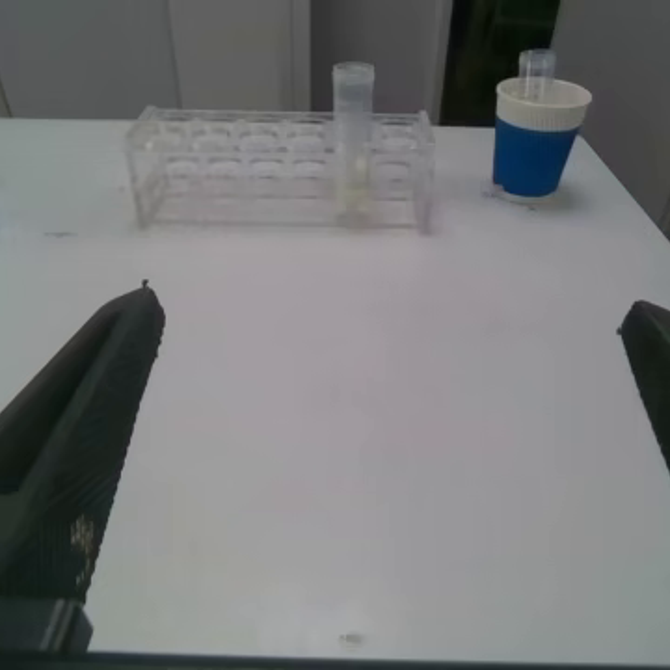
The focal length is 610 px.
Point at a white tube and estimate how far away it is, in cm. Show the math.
Position in the image: (354, 138)
Opposite edges: (354, 62), (354, 226)
Apparent span = 226 − 62 = 164 px
Actual span ≈ 12.4 cm
Distance from the camera = focal length × actual span ÷ apparent span = 610 × 12.4 ÷ 164 = 46.1 cm
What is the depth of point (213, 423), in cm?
33.1
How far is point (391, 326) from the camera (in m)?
0.397
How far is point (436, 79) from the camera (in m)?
1.195
